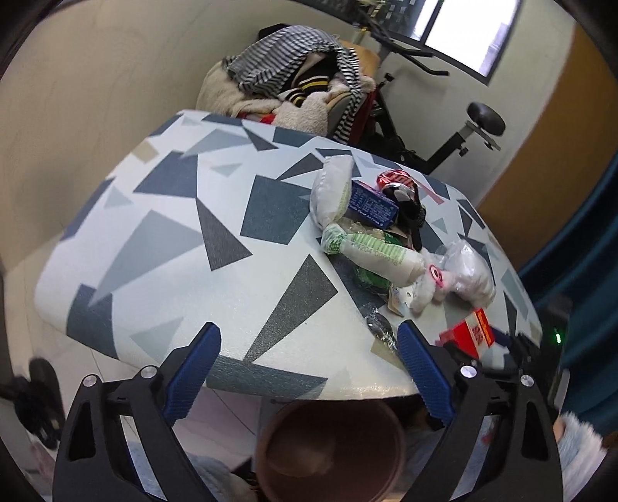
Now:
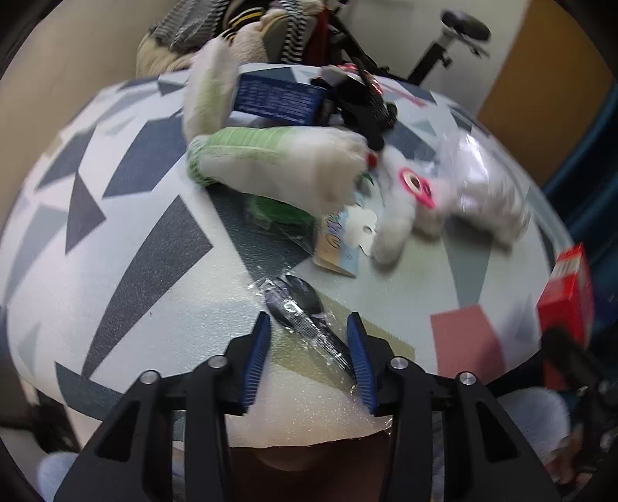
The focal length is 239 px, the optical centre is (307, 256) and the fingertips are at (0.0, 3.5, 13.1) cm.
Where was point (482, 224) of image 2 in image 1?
[466, 297]
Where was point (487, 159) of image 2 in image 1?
[475, 260]
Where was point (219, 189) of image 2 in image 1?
[336, 257]
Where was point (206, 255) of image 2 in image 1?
[335, 296]
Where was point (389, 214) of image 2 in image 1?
[424, 289]
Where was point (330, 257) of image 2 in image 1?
[396, 306]
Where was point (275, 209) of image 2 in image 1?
[375, 279]
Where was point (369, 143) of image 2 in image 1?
[414, 244]
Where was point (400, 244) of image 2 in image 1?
[426, 304]
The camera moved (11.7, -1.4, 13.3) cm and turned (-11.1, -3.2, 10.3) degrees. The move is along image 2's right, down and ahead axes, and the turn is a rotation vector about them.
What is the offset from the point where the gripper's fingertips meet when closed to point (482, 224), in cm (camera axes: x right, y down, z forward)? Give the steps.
Match in image 1: (466, 297)
Lens distortion: too large to triangulate
Estimated depth ≈ 16.9 cm
Right of the camera ≈ 15.6 cm
Down from the camera ≈ -2.8 cm
Offset = (right, down, depth) − fingertips = (15.6, -2.8, 16.9) − (0.0, 3.5, 13.1) = (15.6, -6.3, 3.8) cm
Would closing now pinch that exact spot? no
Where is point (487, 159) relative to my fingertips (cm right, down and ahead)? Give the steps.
Match in image 1: (475, 260)
Lens distortion: too large to triangulate
Estimated depth ≈ 14.6 cm
Right of the camera ≈ 15.2 cm
Down from the camera ≈ -8.2 cm
Offset = (right, down, depth) − fingertips = (15.2, -8.2, 14.6) − (0.0, 3.5, 13.1) = (15.2, -11.7, 1.5) cm
Would closing now pinch that exact spot? no
